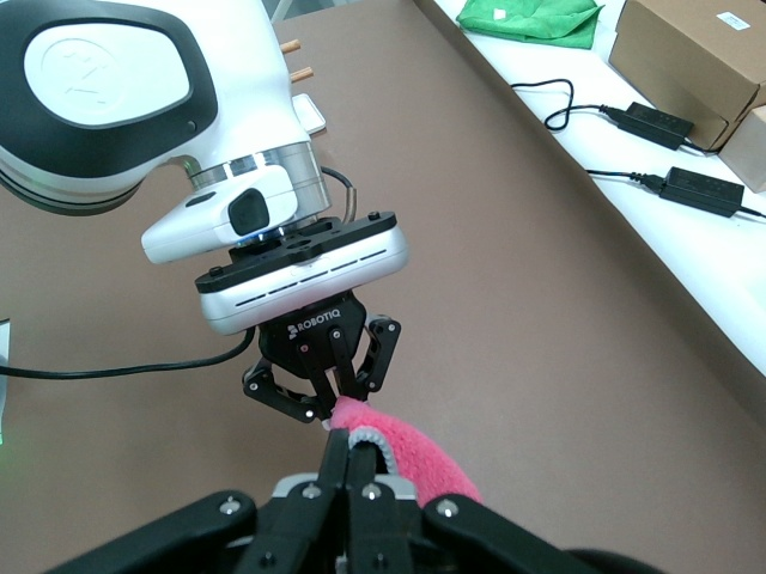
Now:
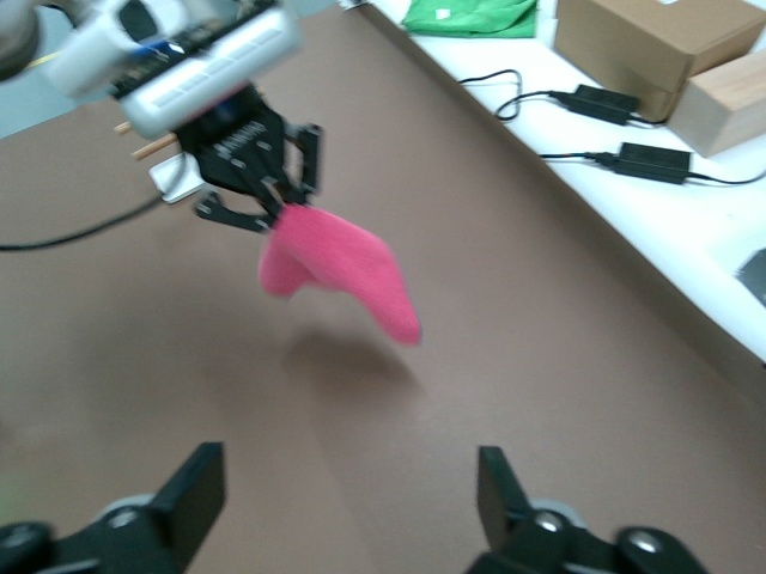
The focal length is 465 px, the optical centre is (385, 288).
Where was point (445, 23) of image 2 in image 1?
[502, 24]
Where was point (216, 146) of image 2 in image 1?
moved
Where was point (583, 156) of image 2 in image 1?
[630, 176]
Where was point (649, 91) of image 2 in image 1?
[706, 117]
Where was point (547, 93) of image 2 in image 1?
[598, 108]
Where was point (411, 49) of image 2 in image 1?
[463, 46]
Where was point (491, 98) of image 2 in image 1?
[541, 106]
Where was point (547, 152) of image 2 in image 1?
[594, 168]
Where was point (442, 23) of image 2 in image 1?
[498, 23]
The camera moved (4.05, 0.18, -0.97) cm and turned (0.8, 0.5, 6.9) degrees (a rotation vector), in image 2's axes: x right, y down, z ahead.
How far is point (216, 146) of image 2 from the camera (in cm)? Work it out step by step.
In image 1: it moved, so can't triangulate
Depth ≈ 38.9 cm
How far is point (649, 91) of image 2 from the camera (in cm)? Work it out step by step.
In image 1: (706, 117)
Lens distortion: small
Corrected for the turn = (706, 117) rotated by (-0.8, -0.5, -6.9) degrees = (676, 89)
Disparity in x = 676 - 649 = 27 px
Pixels from centre = 676 - 385 = 291 px
Depth = (focal length * move right - pixels from centre * move ahead) / disparity = (465 * 4.05 - 291 * (-0.97)) / 27 = (1883.25 - (-282.27)) / 27 = 2165.52 / 27 = 80.2 cm
